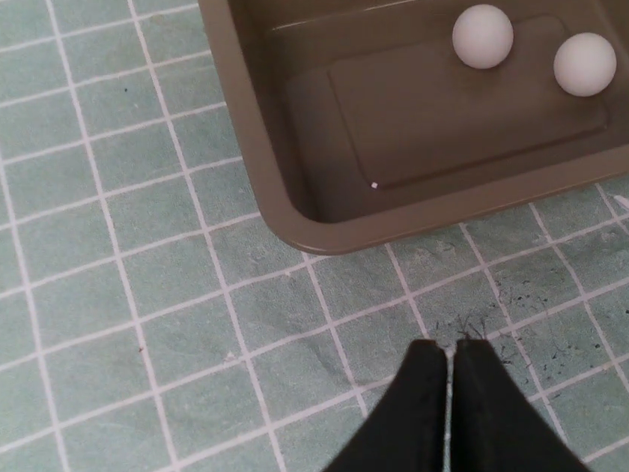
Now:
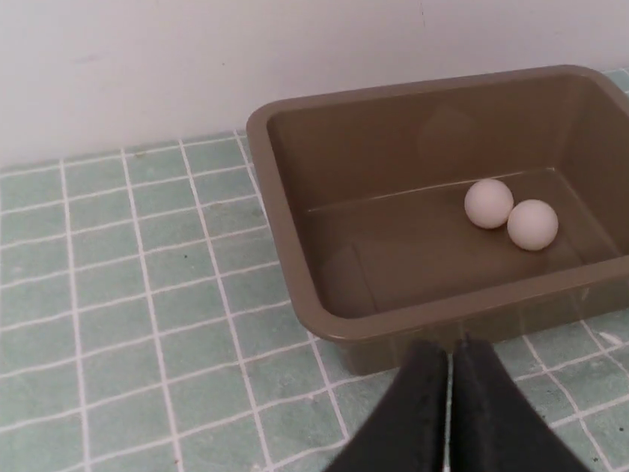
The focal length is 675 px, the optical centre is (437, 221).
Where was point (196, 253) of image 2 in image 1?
[138, 86]
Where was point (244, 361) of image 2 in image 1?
[208, 230]
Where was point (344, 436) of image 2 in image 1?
[327, 321]
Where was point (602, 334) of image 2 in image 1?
[617, 198]
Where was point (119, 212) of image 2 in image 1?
[37, 26]
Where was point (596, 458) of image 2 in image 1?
[598, 345]
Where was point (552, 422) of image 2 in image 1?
[555, 306]
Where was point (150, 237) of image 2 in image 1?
[80, 63]
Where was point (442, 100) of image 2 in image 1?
out of view
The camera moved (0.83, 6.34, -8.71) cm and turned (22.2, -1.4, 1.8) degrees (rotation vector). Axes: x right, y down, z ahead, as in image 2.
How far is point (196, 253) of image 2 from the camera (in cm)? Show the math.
In image 1: (138, 86)
Lens distortion: small
Without the rotation = (138, 86) rotated by (-22.2, 1.4, -1.8) degrees = (157, 360)
Parallax in y = 360 − 253 = 107 px
Pixels from centre = 360 − 221 = 139 px
Depth = (focal length × move down − pixels from centre × move ahead) / parallax = (675 × 6.34 − 139 × (-8.71)) / 107 = (4279.5 − (-1210.69)) / 107 = 5490.19 / 107 = 51.3 cm
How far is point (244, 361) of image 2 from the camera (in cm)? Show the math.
In image 1: (208, 230)
Lens distortion: small
Without the rotation = (208, 230) rotated by (-22.2, 1.4, -1.8) degrees = (212, 514)
Parallax in y = 514 − 361 = 153 px
Pixels from centre = 514 − 221 = 293 px
Depth = (focal length × move down − pixels from centre × move ahead) / parallax = (675 × 6.34 − 293 × (-8.71)) / 153 = (4279.5 − (-2552.03)) / 153 = 6831.53 / 153 = 44.7 cm
